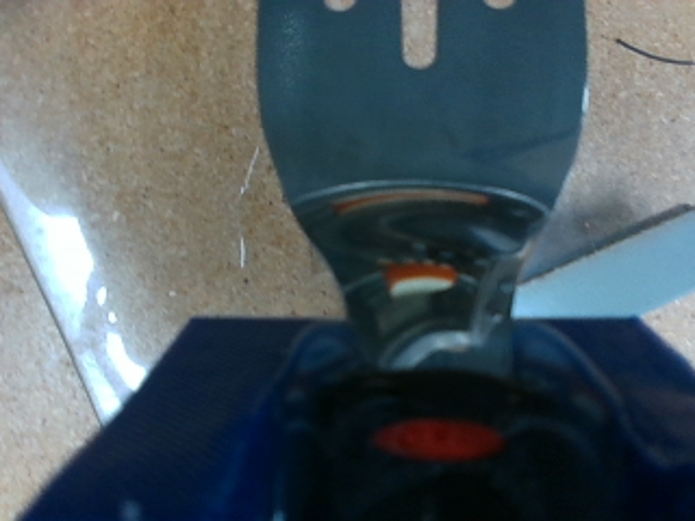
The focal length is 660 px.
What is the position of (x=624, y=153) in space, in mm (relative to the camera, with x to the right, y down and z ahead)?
(103, -41, 260)

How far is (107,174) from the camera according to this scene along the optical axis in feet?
0.78

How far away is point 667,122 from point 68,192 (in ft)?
0.74

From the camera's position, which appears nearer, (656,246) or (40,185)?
(656,246)

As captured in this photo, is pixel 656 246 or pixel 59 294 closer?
pixel 656 246

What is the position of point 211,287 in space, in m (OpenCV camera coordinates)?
(-0.054, 0.010, 0.244)

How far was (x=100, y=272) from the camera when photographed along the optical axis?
0.786 feet

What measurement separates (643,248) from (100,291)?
0.599 ft

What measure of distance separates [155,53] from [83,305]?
0.09m

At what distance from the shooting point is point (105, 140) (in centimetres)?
23.8

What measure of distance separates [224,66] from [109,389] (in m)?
0.12

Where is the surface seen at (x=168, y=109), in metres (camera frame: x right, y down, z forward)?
(-0.069, -0.054, 0.240)

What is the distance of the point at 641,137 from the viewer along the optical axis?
0.853 ft

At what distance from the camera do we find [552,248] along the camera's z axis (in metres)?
0.26

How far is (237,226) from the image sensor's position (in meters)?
0.24

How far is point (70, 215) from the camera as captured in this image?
0.780ft

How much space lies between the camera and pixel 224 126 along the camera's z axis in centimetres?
24.3

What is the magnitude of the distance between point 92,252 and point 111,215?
0.01m

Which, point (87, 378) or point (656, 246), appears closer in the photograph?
point (656, 246)

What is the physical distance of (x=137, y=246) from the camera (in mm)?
241
